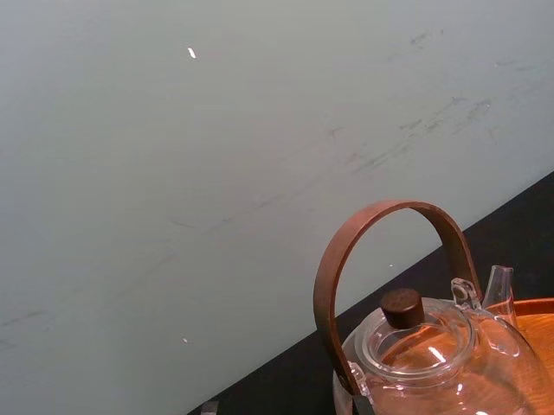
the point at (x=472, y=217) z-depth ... 49.7 cm
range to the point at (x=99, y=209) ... 37.2 cm
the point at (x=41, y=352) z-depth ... 38.8 cm
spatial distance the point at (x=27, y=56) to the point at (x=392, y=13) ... 39.8 cm
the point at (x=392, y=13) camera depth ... 40.8 cm
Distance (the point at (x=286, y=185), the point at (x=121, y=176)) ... 18.6 cm
